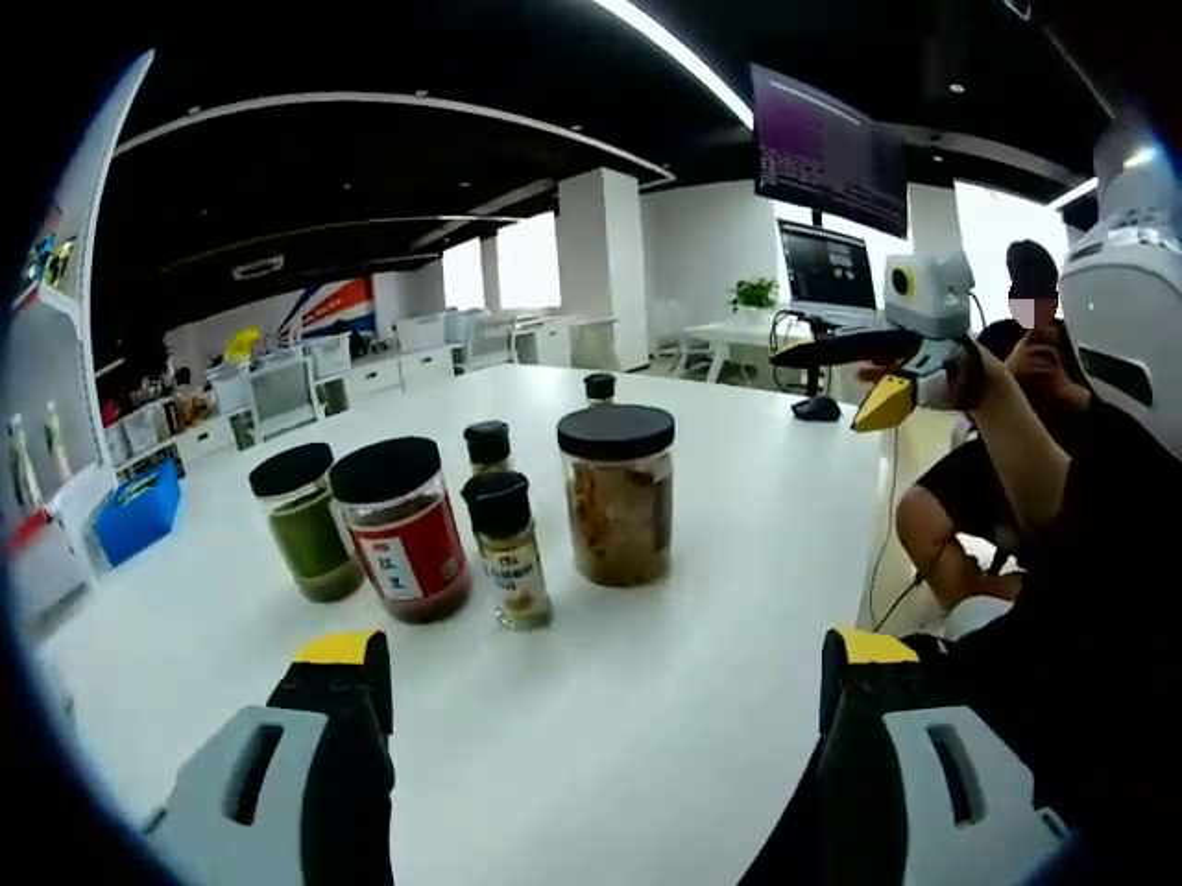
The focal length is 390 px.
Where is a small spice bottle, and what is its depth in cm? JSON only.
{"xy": [499, 493], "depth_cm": 21.7}
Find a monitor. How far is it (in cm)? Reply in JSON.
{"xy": [826, 157], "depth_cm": 63.0}
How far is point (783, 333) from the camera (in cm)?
199.7
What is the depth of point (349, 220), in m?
3.531
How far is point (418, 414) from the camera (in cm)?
81.3
